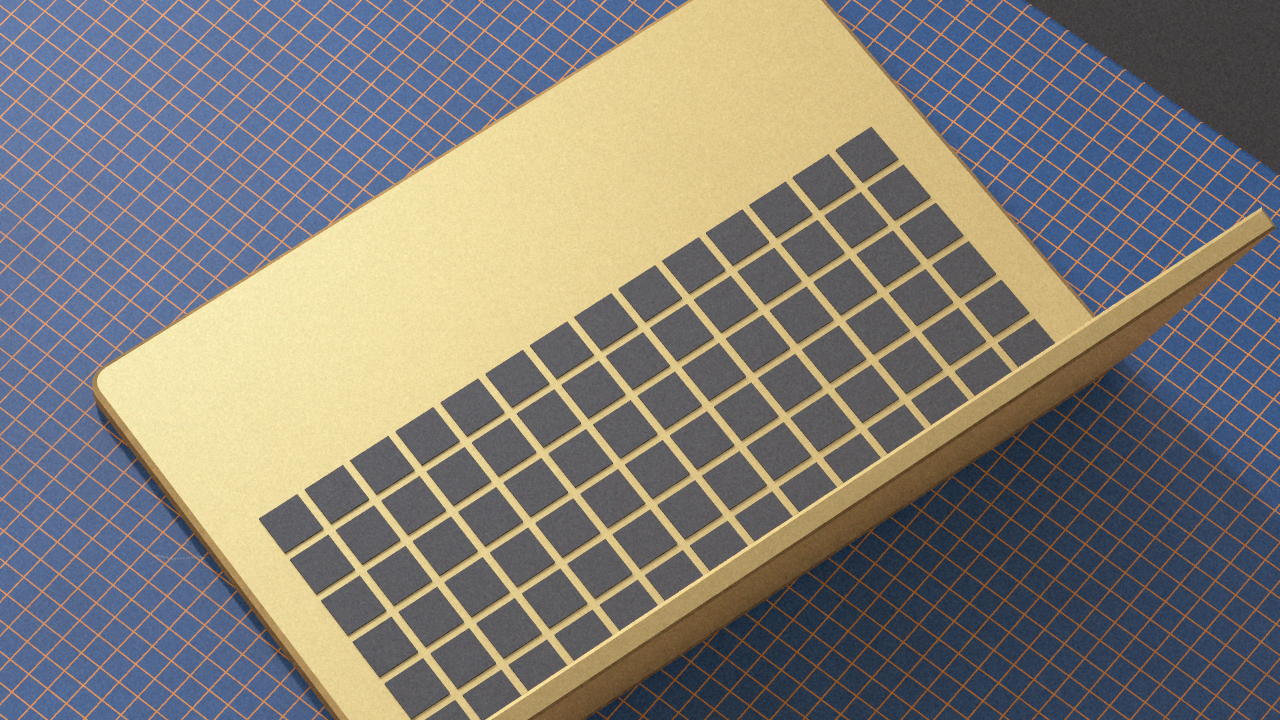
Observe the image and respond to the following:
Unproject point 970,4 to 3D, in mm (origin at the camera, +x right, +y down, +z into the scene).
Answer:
(120, -129, 1953)

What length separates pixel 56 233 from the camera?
191.2 cm

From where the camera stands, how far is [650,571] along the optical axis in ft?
6.026

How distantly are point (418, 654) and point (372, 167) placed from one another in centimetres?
19.7

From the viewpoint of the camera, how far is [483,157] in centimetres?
191.1

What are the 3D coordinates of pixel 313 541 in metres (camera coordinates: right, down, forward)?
(-0.112, 0.062, 1.843)

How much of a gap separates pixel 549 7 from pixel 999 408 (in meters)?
0.347

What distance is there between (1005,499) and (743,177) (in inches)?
5.95

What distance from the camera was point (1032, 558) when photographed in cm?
185.3

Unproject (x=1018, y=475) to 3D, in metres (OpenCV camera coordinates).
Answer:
(0.131, 0.040, 1.867)

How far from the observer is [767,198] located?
1.902 metres

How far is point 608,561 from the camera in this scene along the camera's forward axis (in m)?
1.838

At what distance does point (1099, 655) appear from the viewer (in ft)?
6.024

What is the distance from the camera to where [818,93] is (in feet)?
6.307

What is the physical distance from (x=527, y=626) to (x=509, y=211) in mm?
161

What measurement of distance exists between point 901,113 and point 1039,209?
60mm

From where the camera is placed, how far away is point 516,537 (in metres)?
1.843

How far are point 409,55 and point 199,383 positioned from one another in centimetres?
15.6
